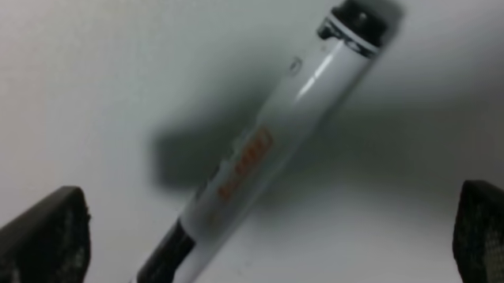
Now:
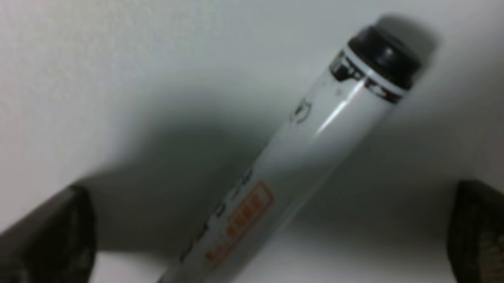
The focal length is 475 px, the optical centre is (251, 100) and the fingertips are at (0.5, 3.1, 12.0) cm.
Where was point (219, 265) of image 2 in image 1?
[228, 199]
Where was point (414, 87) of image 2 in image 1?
[384, 47]
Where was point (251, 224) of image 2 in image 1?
[254, 163]
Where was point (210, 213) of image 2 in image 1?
[221, 157]
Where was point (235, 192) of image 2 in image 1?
[241, 138]
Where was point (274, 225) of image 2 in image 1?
[273, 164]
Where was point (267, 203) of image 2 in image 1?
[268, 144]
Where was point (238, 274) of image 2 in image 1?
[244, 207]
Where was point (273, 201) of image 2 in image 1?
[272, 142]
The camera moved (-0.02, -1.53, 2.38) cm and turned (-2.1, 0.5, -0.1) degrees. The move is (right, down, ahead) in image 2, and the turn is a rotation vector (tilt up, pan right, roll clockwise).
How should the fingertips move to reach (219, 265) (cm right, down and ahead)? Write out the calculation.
Match in image 1: (228, 199)
Lens distortion: small
Without the rotation = (228, 199) rotated by (2.1, -0.5, 0.1) degrees = (224, 181)
Parallax in y = 181 - 265 = -84 px
Pixels from centre = 181 - 100 = 81 px
Depth = (focal length × move down - pixels from centre × move ahead) / parallax = (475 × (-1.53) - 81 × 2.38) / (-84) = (-726.75 - 192.78) / (-84) = -919.53 / (-84) = 10.9 cm
Right of the camera = (x - centre x) × depth / focal length = (219 - 251) × 10.9 / 475 = -0.7 cm
Down from the camera = (y - centre y) × depth / focal length = (265 - 100) × 10.9 / 475 = 3.8 cm
From the fingertips = (right, down, depth) - fingertips = (-0.7, 3.8, 10.9) - (0.5, 3.1, 12.0) = (-1.2, 0.7, -1.1) cm
Would closing now pinch that exact spot? yes
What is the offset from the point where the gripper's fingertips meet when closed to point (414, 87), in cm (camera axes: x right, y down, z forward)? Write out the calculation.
Match in image 1: (384, 47)
Lens distortion: small
Without the rotation = (384, 47) rotated by (2.1, -0.5, 0.1) degrees = (380, 30)
Parallax in y = 30 - 87 = -57 px
Pixels from centre = 30 - 100 = -70 px
Depth = (focal length × move down - pixels from centre × move ahead) / parallax = (475 × (-1.53) - (-70) × 2.38) / (-57) = (-726.75 - (-166.6)) / (-57) = -560.15 / (-57) = 9.8 cm
Right of the camera = (x - centre x) × depth / focal length = (414 - 251) × 9.8 / 475 = 3.4 cm
Down from the camera = (y - centre y) × depth / focal length = (87 - 100) × 9.8 / 475 = -0.3 cm
From the fingertips = (right, down, depth) - fingertips = (3.4, -0.3, 9.8) - (0.5, 3.1, 12.0) = (2.9, -3.4, -2.2) cm
Would closing now pinch that exact spot? no
